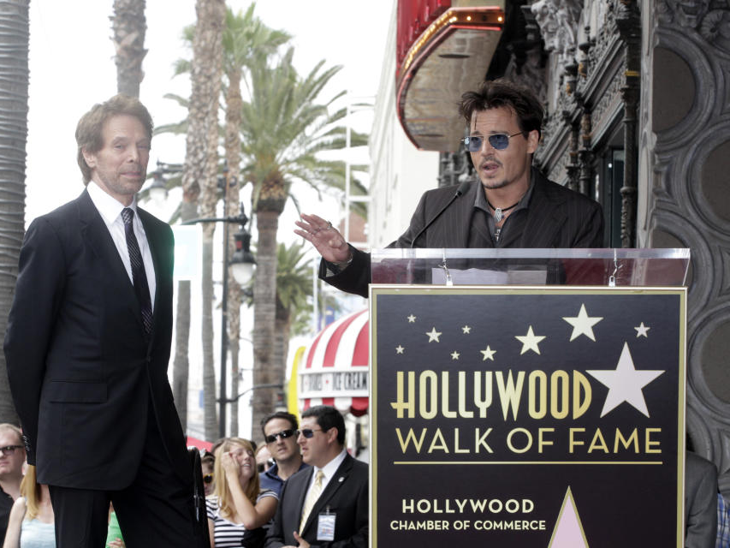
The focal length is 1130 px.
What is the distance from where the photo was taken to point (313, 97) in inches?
1314

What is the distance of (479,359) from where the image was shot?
10.3ft

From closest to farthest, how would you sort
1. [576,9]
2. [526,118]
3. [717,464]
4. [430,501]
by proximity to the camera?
[430,501]
[526,118]
[717,464]
[576,9]

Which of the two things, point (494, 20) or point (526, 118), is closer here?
point (526, 118)

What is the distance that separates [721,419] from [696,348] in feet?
1.40

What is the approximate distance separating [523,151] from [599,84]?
5.33 meters

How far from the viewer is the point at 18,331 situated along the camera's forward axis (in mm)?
3938

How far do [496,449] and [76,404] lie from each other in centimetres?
160

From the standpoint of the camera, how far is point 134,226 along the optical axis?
4328 mm

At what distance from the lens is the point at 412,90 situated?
1379 centimetres

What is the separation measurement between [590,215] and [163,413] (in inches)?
66.7

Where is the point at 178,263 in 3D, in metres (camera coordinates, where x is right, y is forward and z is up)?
(-1.44, 8.72, 0.08)

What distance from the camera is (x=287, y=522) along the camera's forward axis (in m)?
8.08

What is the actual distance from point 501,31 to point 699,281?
17.4ft

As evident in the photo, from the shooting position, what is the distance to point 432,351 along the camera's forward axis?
3.13 m

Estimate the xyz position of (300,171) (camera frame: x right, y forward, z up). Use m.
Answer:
(-1.93, 34.15, 3.08)

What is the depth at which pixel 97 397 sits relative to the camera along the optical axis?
3.96 m

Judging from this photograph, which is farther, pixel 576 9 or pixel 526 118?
pixel 576 9

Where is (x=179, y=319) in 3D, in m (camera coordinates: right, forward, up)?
(-3.94, 24.06, -0.97)

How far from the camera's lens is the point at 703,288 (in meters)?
6.54

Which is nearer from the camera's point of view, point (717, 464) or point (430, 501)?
point (430, 501)

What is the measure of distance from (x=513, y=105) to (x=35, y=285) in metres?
1.80

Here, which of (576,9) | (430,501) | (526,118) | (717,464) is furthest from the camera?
(576,9)
